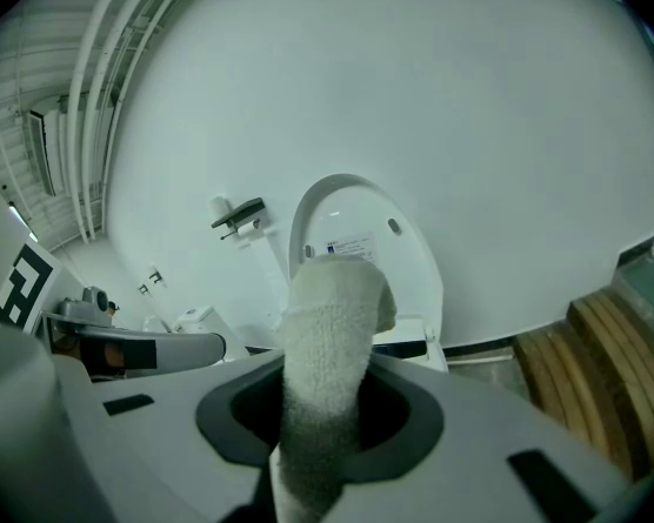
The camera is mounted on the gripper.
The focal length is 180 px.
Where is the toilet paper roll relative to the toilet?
Left of it, on the wall-side holder

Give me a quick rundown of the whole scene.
A wide-angle wrist view shows a gripper with a fuzzy white cloth in front of a white toilet with its lid raised against a plain wall. A paper holder is mounted to the left, with a black and white square marker further left. Brown striped, stepped-looking material sits at the lower right, and pipes run along the ceiling at the upper left.

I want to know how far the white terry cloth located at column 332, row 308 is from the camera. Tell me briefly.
The depth is 7.5 cm.

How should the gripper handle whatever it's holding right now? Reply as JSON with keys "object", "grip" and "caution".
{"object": "white fuzzy cloth", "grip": "keep a firm pinch on the fabric", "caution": "it is soft and floppy, so move slowly and keep loose fabric from snagging"}

